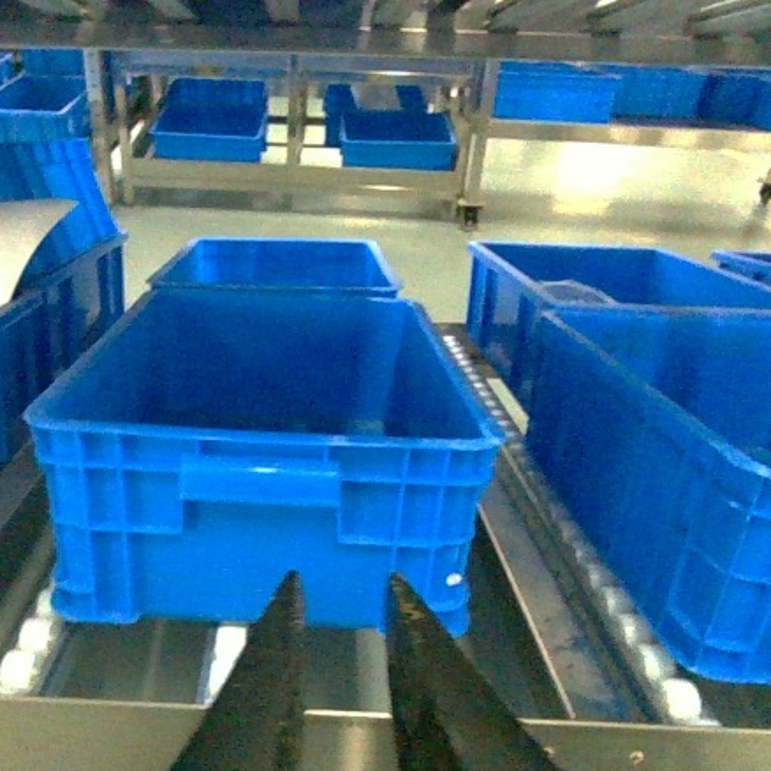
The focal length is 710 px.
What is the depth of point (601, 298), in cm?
100.6
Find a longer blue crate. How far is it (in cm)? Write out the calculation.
Position in the image: (210, 483)
Endpoints: (38, 452), (492, 466)
Apparent size = sqrt((492 - 38)^2 + (466 - 452)^2) = 454 px
True size ≈ 30.2 cm
Depth = focal length * true size / apparent size = 710 * 30.2 / 454 = 47.2 cm
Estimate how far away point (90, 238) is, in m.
1.10
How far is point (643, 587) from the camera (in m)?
0.56
